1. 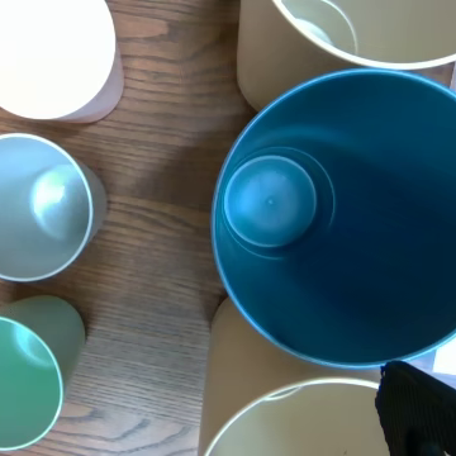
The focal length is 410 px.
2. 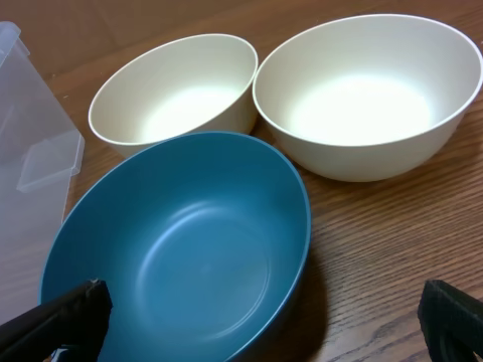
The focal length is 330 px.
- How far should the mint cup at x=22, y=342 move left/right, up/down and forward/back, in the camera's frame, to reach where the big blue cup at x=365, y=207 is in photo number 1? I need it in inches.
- Right 8.4 inches / up 3.8 inches / back 3.5 inches.
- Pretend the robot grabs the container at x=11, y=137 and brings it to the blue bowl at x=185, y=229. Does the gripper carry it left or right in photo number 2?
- Right.
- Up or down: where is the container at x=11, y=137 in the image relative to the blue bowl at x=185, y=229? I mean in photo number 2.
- Up.
